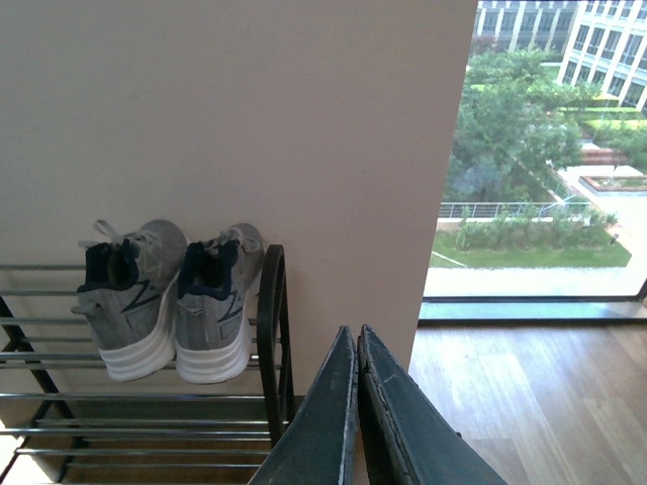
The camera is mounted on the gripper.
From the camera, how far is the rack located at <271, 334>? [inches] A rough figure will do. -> 19 in.
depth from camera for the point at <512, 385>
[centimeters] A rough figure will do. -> 147 cm.
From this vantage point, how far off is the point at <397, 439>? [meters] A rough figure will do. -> 0.06 m.
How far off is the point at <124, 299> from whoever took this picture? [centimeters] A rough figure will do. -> 42 cm.
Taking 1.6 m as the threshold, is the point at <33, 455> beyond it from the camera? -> No.
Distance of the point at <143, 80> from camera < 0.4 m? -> No.
